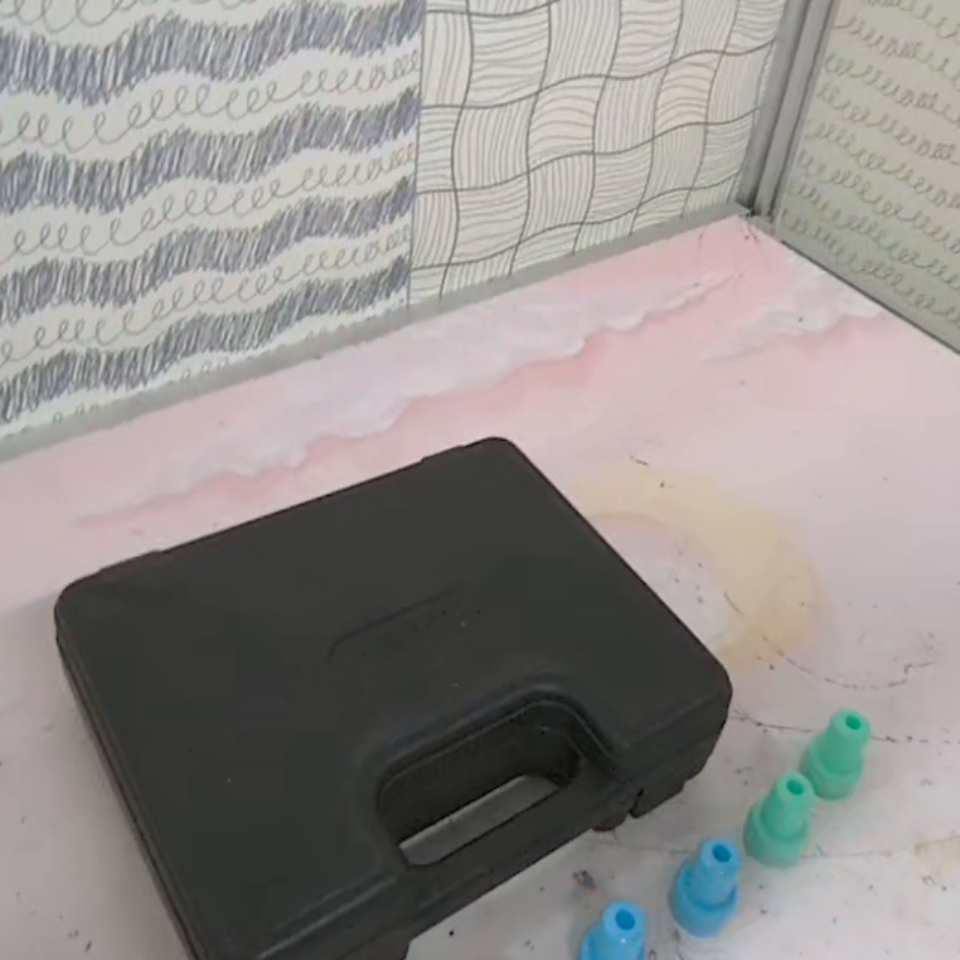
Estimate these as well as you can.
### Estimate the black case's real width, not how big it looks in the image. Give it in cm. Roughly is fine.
about 23 centimeters

